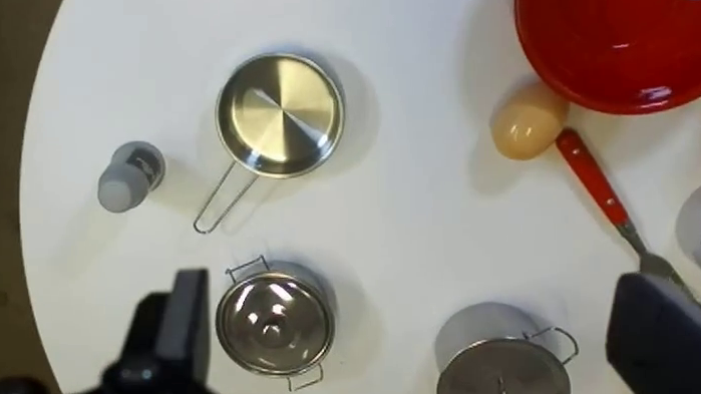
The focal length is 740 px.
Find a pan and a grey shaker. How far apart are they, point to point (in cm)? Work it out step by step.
Pan: at (281, 116), depth ≈ 57.2 cm
Grey shaker: at (129, 177), depth ≈ 55.9 cm
Difference in the image plane ≈ 12.5 cm
Depth difference = 57.2 − 55.9 = 1.3 cm
Total distance = √(difference in the image plane² + depth difference²) = √(12.5² + 1.3²) = 12.6 cm
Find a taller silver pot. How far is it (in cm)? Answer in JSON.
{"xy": [503, 391], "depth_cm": 53.0}
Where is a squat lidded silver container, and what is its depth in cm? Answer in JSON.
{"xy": [277, 324], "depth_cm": 61.8}
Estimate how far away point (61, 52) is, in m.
0.595
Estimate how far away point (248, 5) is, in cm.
56.0
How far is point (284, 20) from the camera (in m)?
0.560
